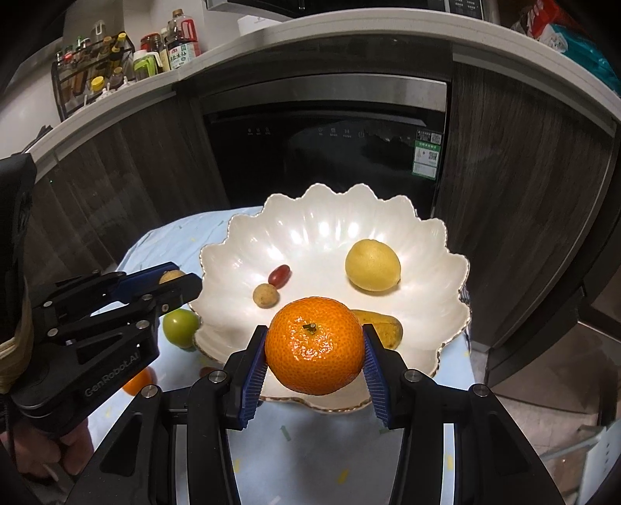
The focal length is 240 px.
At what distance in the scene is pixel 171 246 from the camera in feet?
1.261

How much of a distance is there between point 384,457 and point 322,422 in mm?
67

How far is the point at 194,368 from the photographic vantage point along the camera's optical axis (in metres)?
0.230

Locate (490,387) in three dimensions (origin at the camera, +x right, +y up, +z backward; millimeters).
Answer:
(527, -357, -502)

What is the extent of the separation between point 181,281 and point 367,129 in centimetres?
38.4

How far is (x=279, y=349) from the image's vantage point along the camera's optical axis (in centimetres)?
9.2

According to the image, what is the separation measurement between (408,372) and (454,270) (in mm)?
178

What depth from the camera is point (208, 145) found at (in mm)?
586

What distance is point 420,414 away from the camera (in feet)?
0.178

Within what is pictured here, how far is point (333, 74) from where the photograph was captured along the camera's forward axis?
12.18 inches

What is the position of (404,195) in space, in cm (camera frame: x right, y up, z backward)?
(17.3, 13.7, -41.9)

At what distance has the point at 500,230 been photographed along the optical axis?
345 millimetres

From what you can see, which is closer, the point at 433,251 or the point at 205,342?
the point at 205,342

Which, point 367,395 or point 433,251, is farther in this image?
point 433,251

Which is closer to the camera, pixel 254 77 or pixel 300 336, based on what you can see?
pixel 300 336

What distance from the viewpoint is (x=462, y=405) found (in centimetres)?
6.0

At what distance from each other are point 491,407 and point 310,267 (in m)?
0.269

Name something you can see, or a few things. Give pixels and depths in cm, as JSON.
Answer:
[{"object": "green fruit", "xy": [180, 327], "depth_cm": 22.7}, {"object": "large orange", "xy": [315, 345], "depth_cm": 8.9}, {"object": "small brown fruit", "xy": [266, 296], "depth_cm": 25.9}, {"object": "small orange", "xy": [140, 381], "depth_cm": 19.4}]
